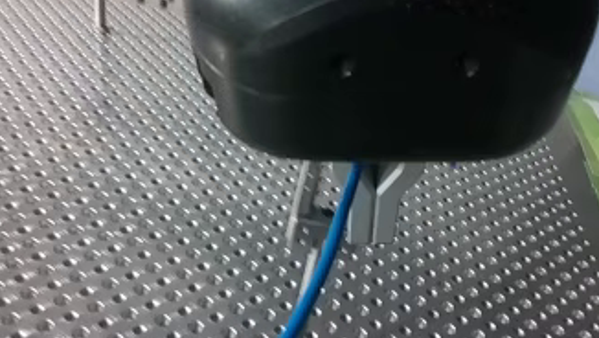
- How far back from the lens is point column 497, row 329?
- I'd say 37.0 centimetres.
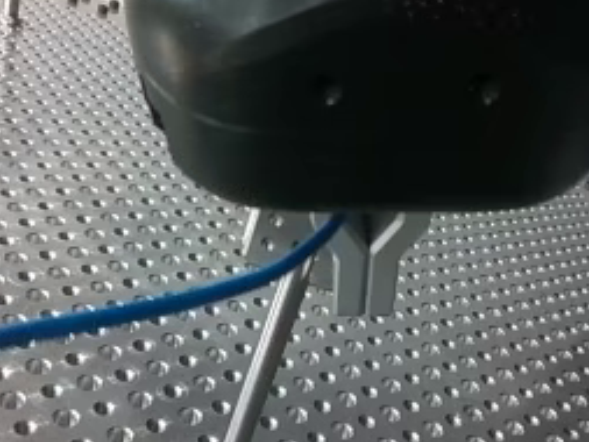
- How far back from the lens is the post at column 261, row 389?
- I'd say 20.4 centimetres.
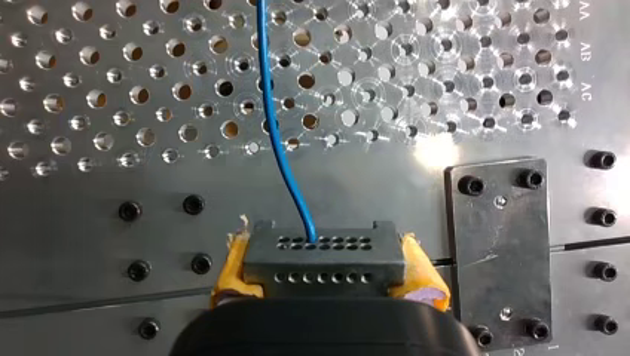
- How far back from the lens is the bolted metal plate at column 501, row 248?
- I'd say 23.4 centimetres.
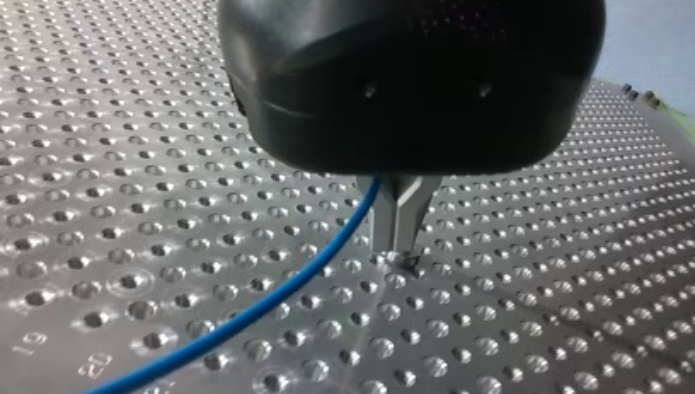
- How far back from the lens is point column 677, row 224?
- I'd say 35.3 centimetres.
